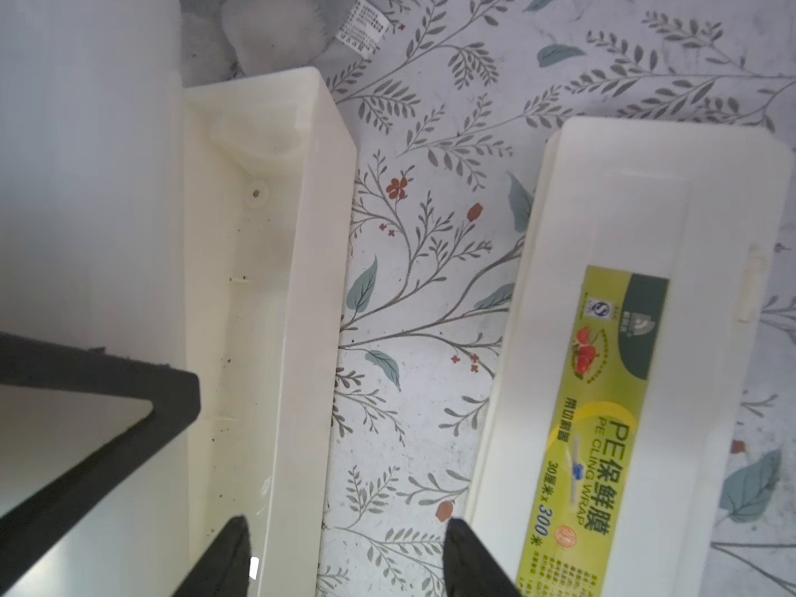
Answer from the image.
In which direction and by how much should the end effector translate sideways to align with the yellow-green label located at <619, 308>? right 11.2 cm
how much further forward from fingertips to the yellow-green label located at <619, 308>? 8.2 cm
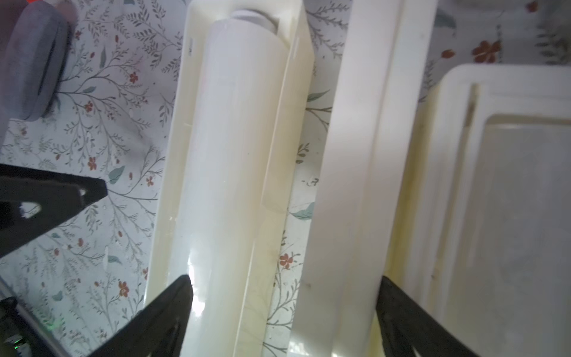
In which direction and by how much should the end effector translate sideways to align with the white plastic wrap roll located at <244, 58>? left 2.6 cm
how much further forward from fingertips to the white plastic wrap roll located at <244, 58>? 8.7 cm
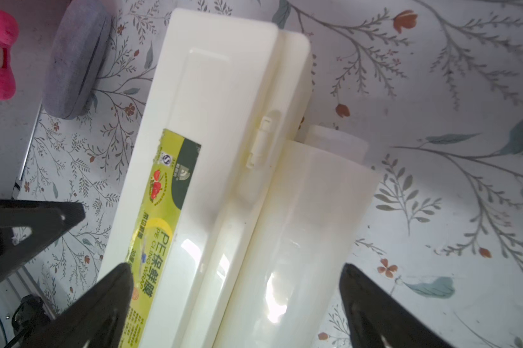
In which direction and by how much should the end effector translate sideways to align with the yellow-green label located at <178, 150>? left 3.7 cm
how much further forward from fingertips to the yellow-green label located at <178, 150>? 5.7 cm
